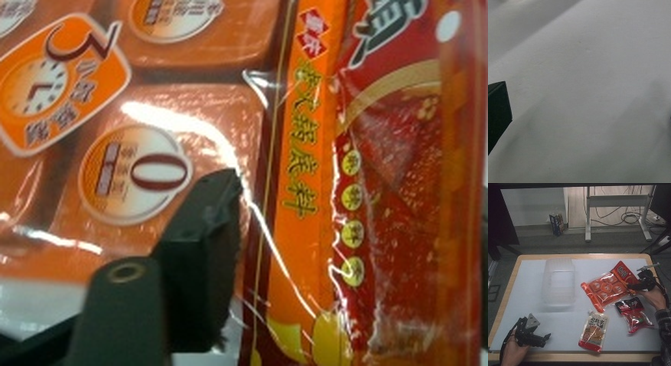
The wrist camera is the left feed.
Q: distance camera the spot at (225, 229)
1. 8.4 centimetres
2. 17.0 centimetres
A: 1
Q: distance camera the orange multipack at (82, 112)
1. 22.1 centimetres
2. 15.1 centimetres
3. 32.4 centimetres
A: 2
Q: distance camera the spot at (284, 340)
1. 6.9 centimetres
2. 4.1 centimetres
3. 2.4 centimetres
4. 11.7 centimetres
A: 4
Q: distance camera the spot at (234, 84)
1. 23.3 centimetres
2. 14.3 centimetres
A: 2
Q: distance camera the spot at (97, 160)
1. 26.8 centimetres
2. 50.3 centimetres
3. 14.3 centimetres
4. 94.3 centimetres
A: 3
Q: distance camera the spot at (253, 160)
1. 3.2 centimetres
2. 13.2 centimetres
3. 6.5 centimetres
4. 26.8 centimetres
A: 2
